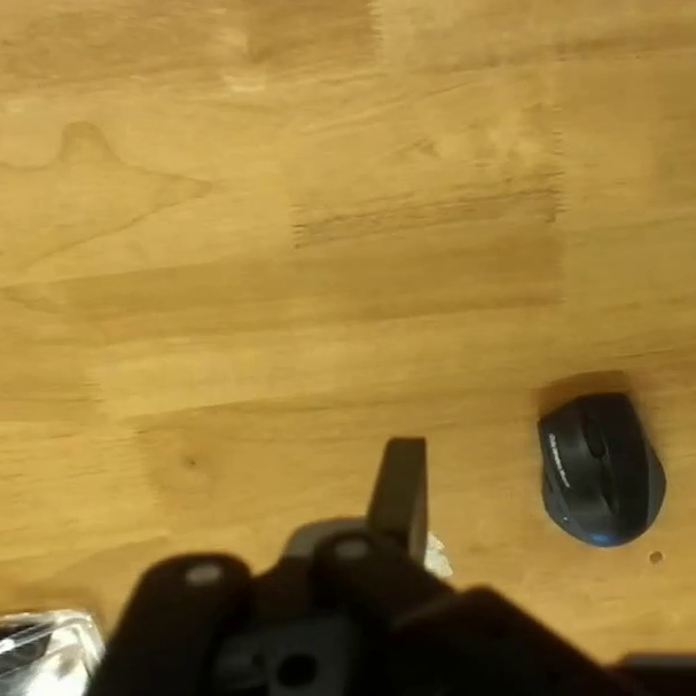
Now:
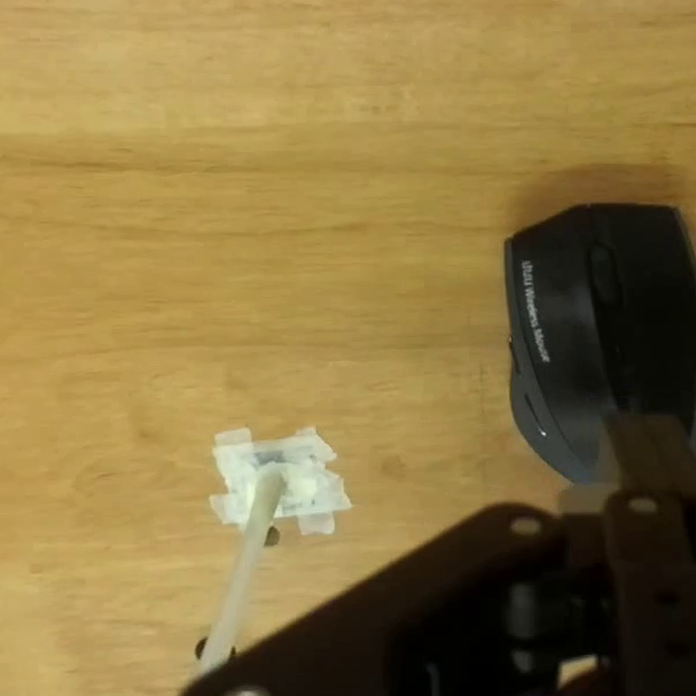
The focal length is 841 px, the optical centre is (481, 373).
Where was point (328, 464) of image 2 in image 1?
[439, 551]
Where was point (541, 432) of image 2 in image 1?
[564, 518]
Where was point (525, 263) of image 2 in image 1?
[550, 434]
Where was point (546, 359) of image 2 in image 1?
[567, 485]
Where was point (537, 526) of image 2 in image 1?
on the gripper
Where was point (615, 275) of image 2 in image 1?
[600, 442]
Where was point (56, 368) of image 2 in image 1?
[282, 516]
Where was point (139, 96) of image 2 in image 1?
[337, 373]
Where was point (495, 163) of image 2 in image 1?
[530, 385]
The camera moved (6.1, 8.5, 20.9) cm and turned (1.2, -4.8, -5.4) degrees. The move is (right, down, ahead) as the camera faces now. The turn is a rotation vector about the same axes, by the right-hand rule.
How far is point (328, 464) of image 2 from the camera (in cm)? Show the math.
Same point in image 1: (439, 551)
Lens distortion: small
Without the rotation = (439, 551) rotated by (-1.2, 4.8, 5.4) degrees = (492, 568)
Shift in x = 492 - 328 = 164 px
Pixels from centre = 492 - 481 = 11 px
Depth = (focal length × move right - pixels from centre × move ahead) / shift = (841 × 6.1 - 11 × 20.9) / 164 = (5130.1 - 229.9) / 164 = 4900.2 / 164 = 29.9 cm
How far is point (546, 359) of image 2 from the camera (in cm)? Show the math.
Same point in image 1: (567, 485)
Lens distortion: small
Without the rotation = (567, 485) rotated by (-1.2, 4.8, 5.4) degrees = (627, 515)
Shift in y = 515 - 359 = 156 px
Pixels from centre = 515 - 373 = 142 px
Depth = (focal length × move down - pixels from centre × move ahead) / shift = (841 × 8.5 - 142 × 20.9) / 156 = (7148.5 - 2967.8) / 156 = 4180.7 / 156 = 26.8 cm
